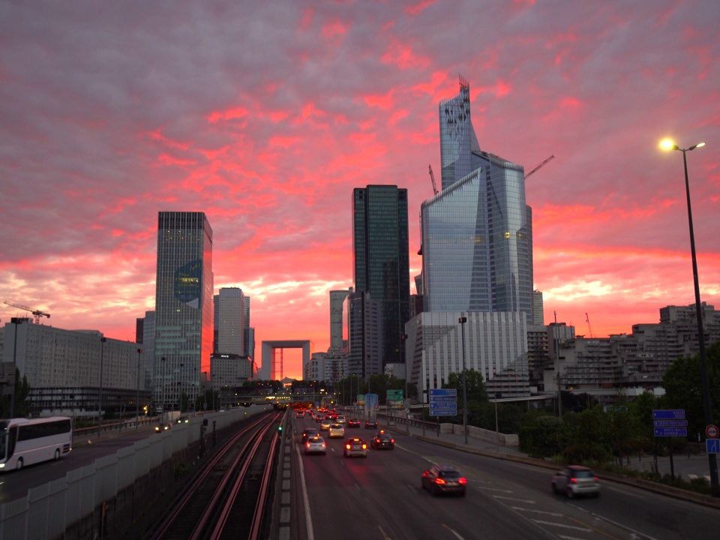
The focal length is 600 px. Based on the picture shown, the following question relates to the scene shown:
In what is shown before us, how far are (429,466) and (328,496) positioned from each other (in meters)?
13.8

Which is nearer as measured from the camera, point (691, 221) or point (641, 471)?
point (691, 221)

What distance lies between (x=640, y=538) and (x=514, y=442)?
3585cm

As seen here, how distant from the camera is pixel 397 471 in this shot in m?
38.5

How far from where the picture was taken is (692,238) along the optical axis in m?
28.8

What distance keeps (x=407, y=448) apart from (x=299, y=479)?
21830mm

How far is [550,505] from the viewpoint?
2636 cm

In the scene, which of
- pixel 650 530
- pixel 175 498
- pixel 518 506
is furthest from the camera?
pixel 175 498

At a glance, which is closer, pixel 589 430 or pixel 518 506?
pixel 518 506

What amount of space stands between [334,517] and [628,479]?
1683 cm

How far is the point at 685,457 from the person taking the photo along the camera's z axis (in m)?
52.2

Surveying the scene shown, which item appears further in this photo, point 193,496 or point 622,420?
point 622,420

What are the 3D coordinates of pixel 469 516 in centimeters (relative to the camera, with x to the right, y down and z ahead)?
(435, 982, 2406)

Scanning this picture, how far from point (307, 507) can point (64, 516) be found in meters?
11.0

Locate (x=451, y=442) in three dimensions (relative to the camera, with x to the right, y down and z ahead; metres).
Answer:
(9.33, 17.48, 61.31)

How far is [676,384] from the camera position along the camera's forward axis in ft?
242

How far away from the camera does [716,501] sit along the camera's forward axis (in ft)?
81.8

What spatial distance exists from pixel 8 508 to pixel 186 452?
35.0 meters

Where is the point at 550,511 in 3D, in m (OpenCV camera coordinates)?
(7.91, 9.99, 25.01)

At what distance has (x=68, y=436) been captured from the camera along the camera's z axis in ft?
161

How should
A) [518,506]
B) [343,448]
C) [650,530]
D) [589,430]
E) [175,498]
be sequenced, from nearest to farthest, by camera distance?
[650,530], [518,506], [175,498], [589,430], [343,448]

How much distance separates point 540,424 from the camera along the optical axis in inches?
1935

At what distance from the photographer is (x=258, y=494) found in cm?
3428
